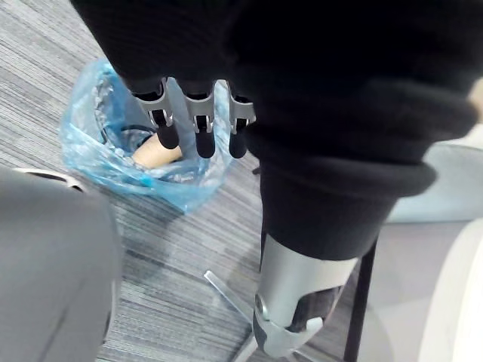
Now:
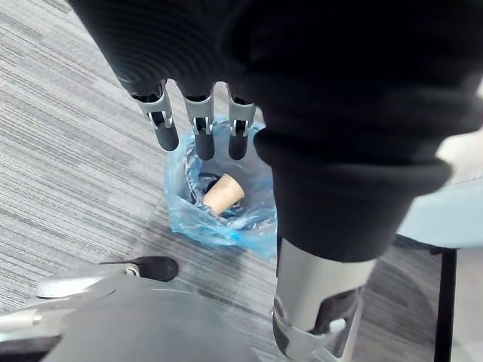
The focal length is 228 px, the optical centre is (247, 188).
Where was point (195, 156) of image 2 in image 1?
[109, 89]
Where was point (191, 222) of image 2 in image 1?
[91, 159]
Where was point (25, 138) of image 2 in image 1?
out of view
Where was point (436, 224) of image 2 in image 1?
hidden
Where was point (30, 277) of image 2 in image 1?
out of view
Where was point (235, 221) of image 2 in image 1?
[152, 168]
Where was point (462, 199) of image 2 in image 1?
hidden
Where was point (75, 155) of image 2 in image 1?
out of view
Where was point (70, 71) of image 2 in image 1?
out of view
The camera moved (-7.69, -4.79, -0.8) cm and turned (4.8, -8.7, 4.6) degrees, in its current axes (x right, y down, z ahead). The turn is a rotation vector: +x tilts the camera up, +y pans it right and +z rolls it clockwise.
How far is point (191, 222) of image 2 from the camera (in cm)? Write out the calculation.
Same point in image 1: (91, 159)
Lens distortion: small
Without the rotation = (91, 159) rotated by (-4.8, 8.7, -4.6) degrees = (137, 190)
Parallax in x = 137 − 191 = -54 px
Pixels from centre = 137 − 247 = -110 px
Depth = (focal length × move right − pixels from centre × move ahead) ÷ parallax = (228 × (-7.69) − (-110) × (-0.8)) ÷ (-54) = (-1753.32 − 88) ÷ (-54) = -1841.32 ÷ (-54) = 34.1 cm
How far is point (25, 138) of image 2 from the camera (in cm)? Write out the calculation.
Same point in image 1: out of view, so can't triangulate
Depth by eye ≈ 51.6 cm
